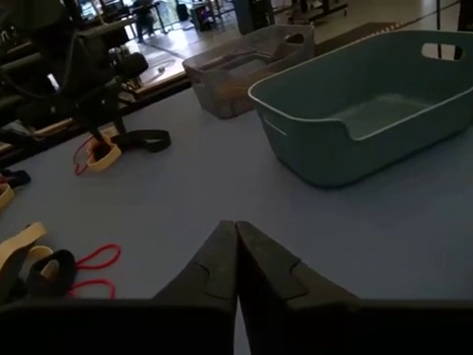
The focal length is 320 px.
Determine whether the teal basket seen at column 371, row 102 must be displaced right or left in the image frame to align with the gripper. Left.
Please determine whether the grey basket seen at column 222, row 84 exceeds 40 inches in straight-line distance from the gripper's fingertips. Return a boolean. False
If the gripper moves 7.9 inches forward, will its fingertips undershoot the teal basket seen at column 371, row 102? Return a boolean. True
